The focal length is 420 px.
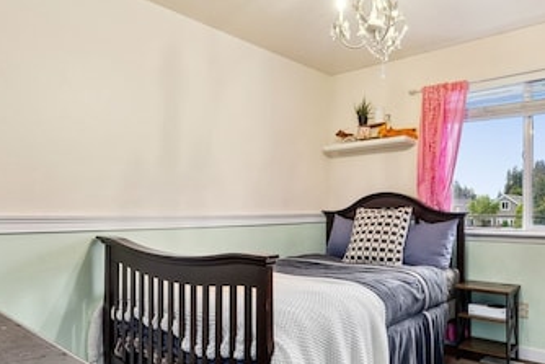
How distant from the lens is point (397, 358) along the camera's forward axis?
7.03 ft

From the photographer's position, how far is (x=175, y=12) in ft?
10.4

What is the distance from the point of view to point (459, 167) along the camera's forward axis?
319 cm

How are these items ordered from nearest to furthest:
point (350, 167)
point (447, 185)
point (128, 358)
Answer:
point (128, 358), point (447, 185), point (350, 167)

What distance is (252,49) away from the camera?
361cm

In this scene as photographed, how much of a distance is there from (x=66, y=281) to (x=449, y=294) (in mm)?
2381

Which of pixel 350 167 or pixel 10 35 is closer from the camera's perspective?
pixel 10 35

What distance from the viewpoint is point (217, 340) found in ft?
5.68

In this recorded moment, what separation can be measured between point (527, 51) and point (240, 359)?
110 inches

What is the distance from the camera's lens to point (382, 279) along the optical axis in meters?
2.31

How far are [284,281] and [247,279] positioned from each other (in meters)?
0.66

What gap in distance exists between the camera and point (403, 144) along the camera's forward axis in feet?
11.3

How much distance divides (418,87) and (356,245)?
1.45 metres

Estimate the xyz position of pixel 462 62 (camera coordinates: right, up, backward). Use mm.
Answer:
(1526, 951, -3157)

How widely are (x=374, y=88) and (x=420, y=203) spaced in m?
1.22

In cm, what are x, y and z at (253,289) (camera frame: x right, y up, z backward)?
(-5, -42, -165)

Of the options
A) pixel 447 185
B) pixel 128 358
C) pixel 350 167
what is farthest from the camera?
pixel 350 167

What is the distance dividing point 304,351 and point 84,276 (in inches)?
64.4

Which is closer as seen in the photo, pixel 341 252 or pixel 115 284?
pixel 115 284

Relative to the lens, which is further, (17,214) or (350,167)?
(350,167)

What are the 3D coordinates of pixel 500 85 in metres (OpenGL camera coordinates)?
(1.74, 0.74, -2.93)

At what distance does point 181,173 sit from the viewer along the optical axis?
316 centimetres

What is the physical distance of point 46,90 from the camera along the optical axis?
106 inches
